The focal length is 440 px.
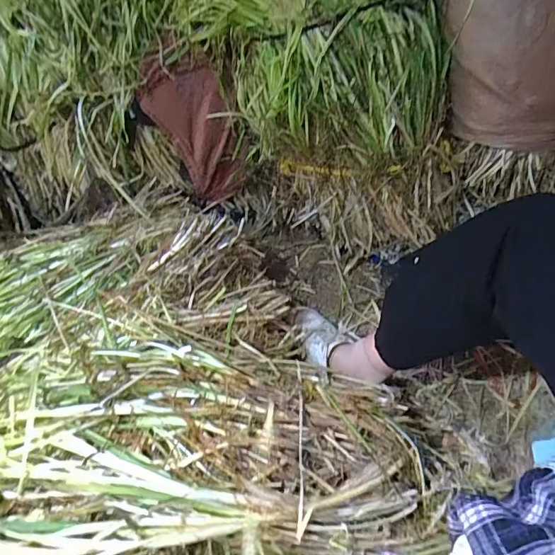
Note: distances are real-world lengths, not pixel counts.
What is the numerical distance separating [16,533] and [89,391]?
185 mm

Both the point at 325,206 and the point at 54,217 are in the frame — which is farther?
the point at 54,217

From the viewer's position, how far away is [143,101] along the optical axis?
0.827 meters

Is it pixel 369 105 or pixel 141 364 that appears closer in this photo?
pixel 141 364

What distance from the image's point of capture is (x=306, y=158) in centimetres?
86.2

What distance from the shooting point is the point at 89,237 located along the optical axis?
2.928ft

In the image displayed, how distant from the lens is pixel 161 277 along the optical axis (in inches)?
29.74

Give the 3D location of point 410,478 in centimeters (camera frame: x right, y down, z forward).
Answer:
(17.4, 26.4, 57.3)

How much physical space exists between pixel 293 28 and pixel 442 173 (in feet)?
1.327

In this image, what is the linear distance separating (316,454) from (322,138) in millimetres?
543

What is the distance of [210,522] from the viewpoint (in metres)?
0.485

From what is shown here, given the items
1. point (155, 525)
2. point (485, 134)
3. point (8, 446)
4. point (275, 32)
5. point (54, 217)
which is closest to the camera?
point (155, 525)

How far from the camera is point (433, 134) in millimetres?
840

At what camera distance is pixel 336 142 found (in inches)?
31.53

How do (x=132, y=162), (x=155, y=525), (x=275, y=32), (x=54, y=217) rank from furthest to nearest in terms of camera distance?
(x=54, y=217) → (x=132, y=162) → (x=275, y=32) → (x=155, y=525)

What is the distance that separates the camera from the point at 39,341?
2.441ft

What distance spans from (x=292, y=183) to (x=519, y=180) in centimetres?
45.5

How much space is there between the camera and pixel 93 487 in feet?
1.651

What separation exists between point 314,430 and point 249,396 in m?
0.099

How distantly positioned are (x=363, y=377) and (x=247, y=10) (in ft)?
2.040

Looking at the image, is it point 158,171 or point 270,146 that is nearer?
point 270,146

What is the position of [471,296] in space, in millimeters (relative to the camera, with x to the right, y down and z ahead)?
(224, 22, 505)

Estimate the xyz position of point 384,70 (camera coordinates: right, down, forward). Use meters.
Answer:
(0.183, -0.355, 0.750)
